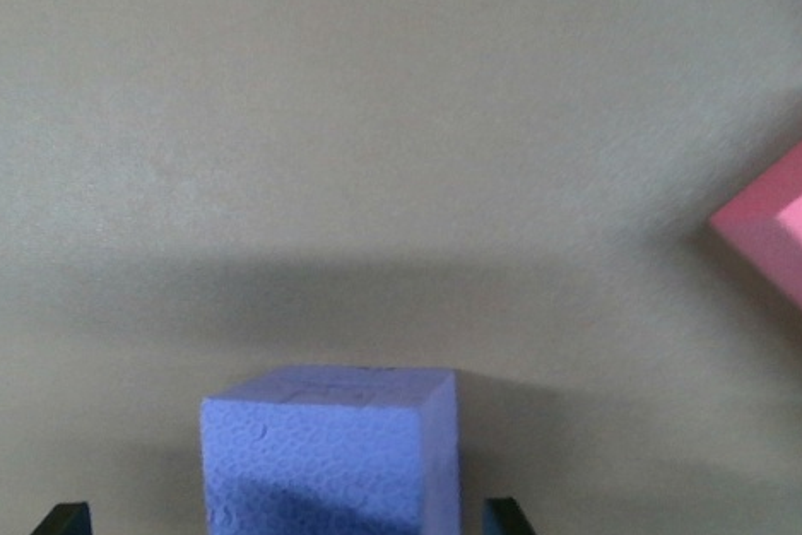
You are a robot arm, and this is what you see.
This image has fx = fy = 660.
Q1. For someone facing the lens head-on, which arm, right or left, could reach the pink block seen at <801, 223> without crossing their body?
A1. left

Q2. If you average the pixel positions of the pink block seen at <801, 223> and the light blue block seen at <330, 462>, is the result to the right or left of the light blue block seen at <330, 462>?
A2. right

